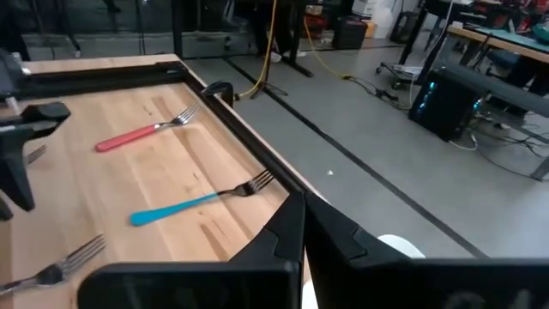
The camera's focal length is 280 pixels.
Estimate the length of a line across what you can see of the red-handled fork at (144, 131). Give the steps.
Physical size ≈ 19.5 cm
Edge pixels: (97, 151), (196, 111)
Size in the image = sqrt((196 - 97)^2 + (151 - 111)^2) = 107 px
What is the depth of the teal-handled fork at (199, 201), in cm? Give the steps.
Physical size ≈ 20.0 cm
Edge pixels: (132, 223), (272, 178)
Size in the image = sqrt((272 - 132)^2 + (223 - 178)^2) = 147 px
Depth = focal length * physical size / size in the image = 280 * 20.0 / 147 = 38.1 cm
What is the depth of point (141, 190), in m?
0.38
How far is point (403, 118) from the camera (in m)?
2.83
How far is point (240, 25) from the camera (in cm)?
343.1
